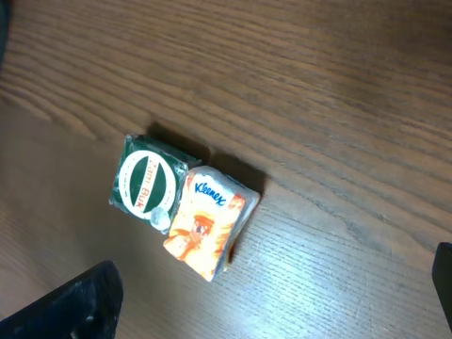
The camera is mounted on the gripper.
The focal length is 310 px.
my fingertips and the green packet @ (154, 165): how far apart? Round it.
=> 7 inches.
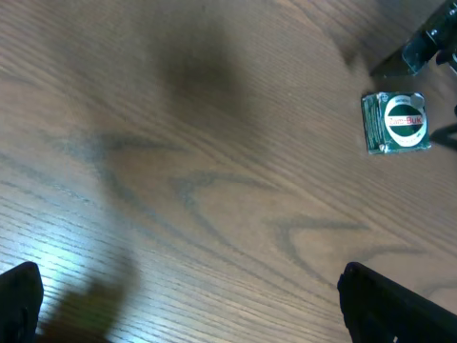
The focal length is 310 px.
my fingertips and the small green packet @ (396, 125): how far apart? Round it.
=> 13 inches.
